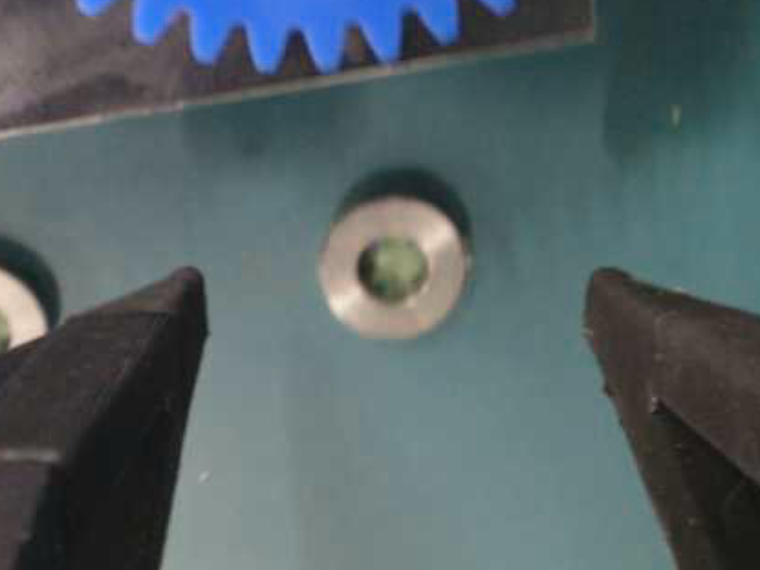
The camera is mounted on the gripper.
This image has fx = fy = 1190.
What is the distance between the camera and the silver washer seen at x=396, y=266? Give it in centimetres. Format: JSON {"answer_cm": 20.5}
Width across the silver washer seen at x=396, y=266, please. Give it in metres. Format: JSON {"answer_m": 0.025}
